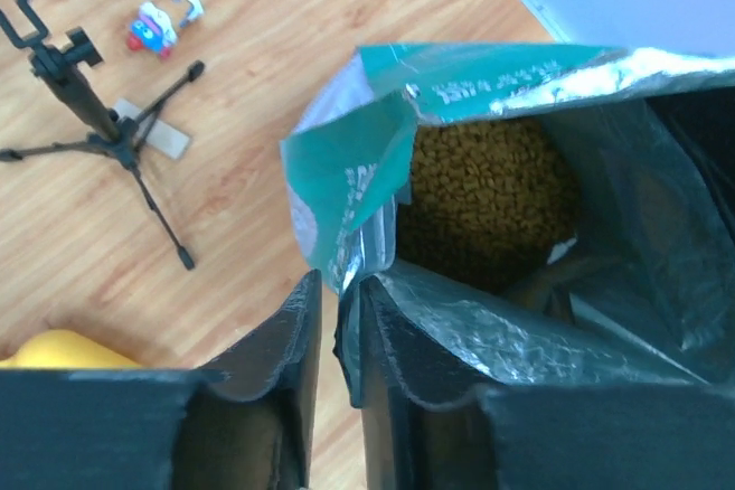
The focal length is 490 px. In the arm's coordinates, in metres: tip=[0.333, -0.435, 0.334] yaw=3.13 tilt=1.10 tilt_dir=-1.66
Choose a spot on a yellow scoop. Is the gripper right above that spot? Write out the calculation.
Yellow scoop: at (57, 349)
Going straight down, the gripper lands at: (291, 312)
Gap right in the picture ≈ -0.182 m
Gap up in the picture ≈ -0.033 m
Picture right, in the arm's axes = (cos(yaw), sin(yaw)) = (cos(3.13), sin(3.13)) = (-1.000, 0.012)
Picture up, in the arm's axes = (-sin(yaw), cos(yaw)) = (-0.012, -1.000)
Move = gap right × picture right + gap up × picture up = -0.182 × (-1.000, 0.012) + (-0.033) × (-0.012, -1.000) = (0.182, 0.031) m
New position = tip + move = (0.333, -0.435) + (0.182, 0.031) = (0.515, -0.404) m
Distance to move = √(0.182² + 0.031²) = 0.185 m
Lined up (within 0.02 m)? 0.185 ≥ 0.02, so no
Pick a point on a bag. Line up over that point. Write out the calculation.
Bag: at (699, 145)
Going straight down, the gripper lands at: (291, 312)
Gap right in the picture ≈ 0.099 m
Gap up in the picture ≈ 0.038 m
Picture right, in the arm's axes = (cos(yaw), sin(yaw)) = (cos(3.13), sin(3.13)) = (-1.000, 0.012)
Picture up, in the arm's axes = (-sin(yaw), cos(yaw)) = (-0.012, -1.000)
Move = gap right × picture right + gap up × picture up = 0.099 × (-1.000, 0.012) + 0.038 × (-0.012, -1.000) = (-0.099, -0.037) m
New position = tip + move = (0.333, -0.435) + (-0.099, -0.037) = (0.234, -0.472) m
Distance to move = √((-0.099)² + (-0.037)²) = 0.106 m
Lined up already (within 0.02 m)? 0.106 ≥ 0.02, so no
